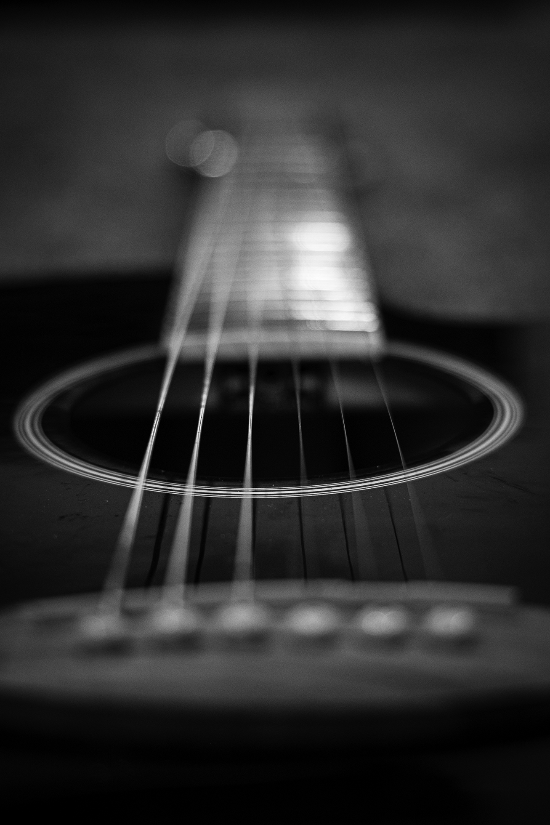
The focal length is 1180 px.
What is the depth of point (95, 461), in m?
0.33
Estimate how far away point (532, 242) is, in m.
0.48
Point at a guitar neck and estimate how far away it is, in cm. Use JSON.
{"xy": [278, 255], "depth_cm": 46.2}
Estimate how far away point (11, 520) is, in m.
0.30
